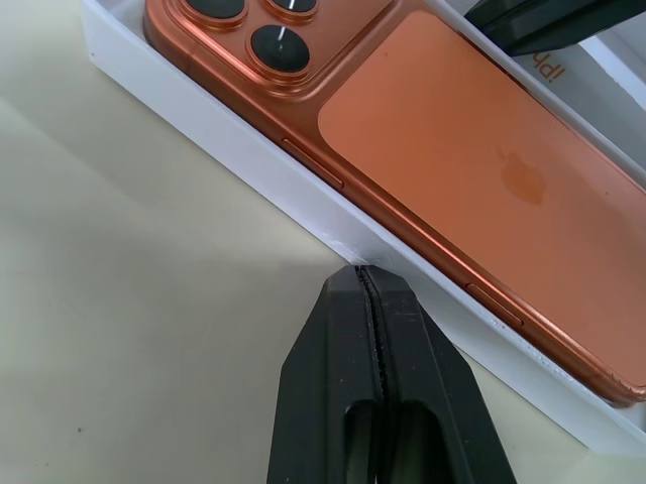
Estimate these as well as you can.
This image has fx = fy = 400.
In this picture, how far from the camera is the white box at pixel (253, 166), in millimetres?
92 mm, roughly.
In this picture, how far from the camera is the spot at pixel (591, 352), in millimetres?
88 mm, roughly.
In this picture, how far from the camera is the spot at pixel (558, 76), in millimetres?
147 mm, roughly.
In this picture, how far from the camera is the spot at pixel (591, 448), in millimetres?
108 mm, roughly.
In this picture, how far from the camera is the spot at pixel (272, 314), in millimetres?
94 mm, roughly.
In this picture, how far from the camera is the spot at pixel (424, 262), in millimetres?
86 mm, roughly.
